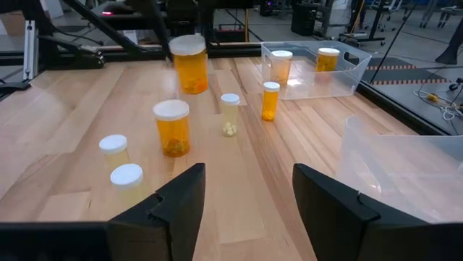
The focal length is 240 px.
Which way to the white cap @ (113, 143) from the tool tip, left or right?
Left.
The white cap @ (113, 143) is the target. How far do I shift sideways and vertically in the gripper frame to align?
13.5 centimetres left and 4.3 centimetres down.
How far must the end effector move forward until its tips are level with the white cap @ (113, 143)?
Roughly 13.0 centimetres.
